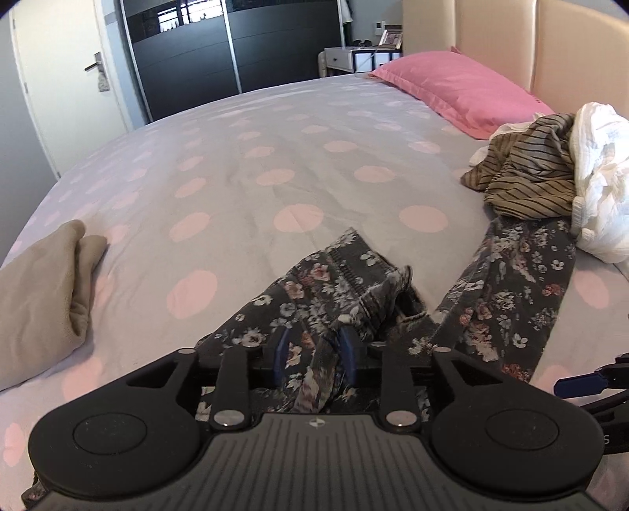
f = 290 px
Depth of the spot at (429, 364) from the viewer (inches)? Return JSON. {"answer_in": 3}
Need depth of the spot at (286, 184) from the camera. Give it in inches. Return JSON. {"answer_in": 19}
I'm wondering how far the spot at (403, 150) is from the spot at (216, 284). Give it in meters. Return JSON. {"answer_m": 0.45}
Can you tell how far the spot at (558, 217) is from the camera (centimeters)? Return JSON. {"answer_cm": 31}
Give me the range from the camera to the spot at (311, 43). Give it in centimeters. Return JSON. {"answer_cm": 183}
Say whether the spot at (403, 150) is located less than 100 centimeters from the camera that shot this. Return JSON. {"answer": true}
